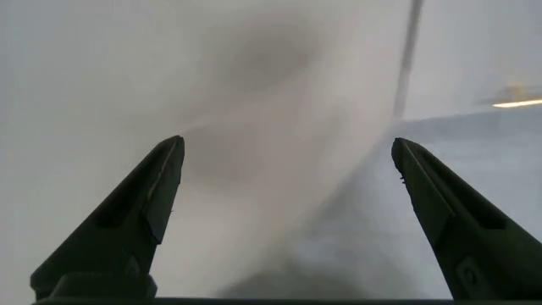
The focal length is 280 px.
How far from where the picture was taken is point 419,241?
0.60 m

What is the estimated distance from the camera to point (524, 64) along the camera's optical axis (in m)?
0.36

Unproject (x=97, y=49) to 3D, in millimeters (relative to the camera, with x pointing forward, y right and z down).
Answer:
(277, -174, -104)

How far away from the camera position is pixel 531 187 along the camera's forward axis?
1.735 feet

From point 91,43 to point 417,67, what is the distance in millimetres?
388

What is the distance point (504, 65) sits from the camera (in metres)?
0.37

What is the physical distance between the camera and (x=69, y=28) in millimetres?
269

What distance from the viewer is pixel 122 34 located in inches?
10.60

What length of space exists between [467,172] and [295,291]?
18.46 inches

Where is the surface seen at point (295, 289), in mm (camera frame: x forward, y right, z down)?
(652, 61, 324)

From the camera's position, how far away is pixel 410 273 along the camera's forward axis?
0.58 meters

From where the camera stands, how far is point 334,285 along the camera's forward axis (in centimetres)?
62.8

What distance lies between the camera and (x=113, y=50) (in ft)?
0.90

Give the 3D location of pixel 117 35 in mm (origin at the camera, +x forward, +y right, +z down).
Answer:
(271, -151, -116)
